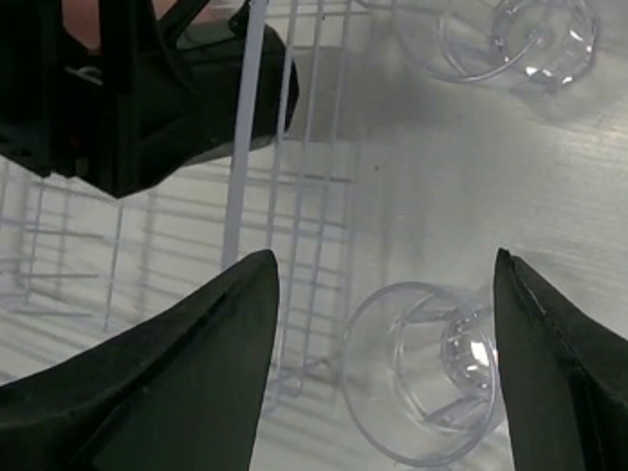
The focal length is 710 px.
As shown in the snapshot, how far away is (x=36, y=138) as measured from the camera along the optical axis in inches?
12.72

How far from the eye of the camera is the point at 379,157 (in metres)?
0.447

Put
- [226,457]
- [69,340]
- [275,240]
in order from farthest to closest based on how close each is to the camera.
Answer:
[69,340]
[275,240]
[226,457]

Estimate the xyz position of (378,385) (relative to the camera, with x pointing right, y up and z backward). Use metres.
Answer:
(0.041, -0.093, -0.447)

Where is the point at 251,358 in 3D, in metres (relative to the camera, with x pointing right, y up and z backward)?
(-0.011, -0.022, -0.131)

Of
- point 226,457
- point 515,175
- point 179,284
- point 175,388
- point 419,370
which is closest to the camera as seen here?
point 175,388

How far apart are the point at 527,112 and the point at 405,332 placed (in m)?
0.152

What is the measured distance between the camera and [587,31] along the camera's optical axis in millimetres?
362

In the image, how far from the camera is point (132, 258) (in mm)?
596

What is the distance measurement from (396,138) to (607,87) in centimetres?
13.4

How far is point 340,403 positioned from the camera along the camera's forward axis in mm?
466

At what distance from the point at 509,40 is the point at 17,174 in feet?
1.641

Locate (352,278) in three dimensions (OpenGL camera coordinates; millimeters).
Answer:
(26, -27, -460)

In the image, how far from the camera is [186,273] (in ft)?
1.823

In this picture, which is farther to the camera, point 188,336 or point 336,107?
point 336,107

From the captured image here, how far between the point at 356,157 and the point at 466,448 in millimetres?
196

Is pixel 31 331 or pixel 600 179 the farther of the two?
pixel 31 331

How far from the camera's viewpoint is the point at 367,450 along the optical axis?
0.452 m

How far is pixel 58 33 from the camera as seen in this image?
305 mm

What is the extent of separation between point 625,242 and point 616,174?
3.6 cm

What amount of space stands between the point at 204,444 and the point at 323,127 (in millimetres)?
386

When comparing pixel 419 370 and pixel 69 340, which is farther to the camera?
pixel 69 340

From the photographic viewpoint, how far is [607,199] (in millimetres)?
357
